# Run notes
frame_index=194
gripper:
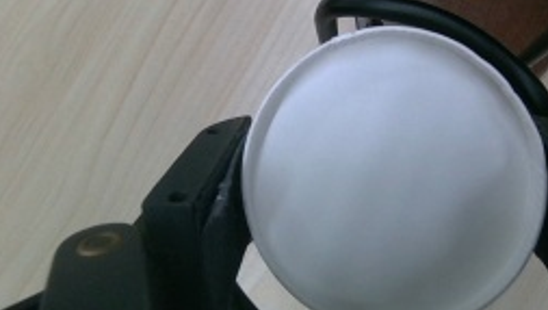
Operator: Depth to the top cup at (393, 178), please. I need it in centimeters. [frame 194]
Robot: about 7.9 cm
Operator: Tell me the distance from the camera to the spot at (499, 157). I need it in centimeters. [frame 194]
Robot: about 7.6 cm
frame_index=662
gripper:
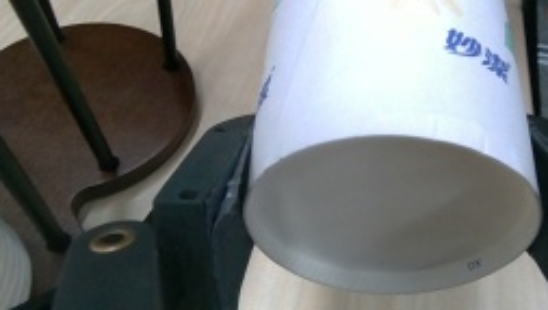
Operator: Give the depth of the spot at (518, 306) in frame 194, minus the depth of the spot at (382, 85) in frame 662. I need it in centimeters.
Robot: 15.2 cm
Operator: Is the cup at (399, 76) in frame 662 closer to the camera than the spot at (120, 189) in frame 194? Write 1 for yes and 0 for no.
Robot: 1
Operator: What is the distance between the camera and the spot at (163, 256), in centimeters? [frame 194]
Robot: about 7.4 cm
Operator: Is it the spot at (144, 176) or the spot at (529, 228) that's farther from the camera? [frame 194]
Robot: the spot at (144, 176)
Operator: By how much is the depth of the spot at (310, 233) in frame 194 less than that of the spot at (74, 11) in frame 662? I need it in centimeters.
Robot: 21.2 cm
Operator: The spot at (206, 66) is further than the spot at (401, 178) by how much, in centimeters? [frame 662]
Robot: about 20.2 cm
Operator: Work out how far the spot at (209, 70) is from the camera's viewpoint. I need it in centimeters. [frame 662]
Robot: about 26.7 cm
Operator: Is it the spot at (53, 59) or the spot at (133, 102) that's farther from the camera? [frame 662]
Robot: the spot at (133, 102)
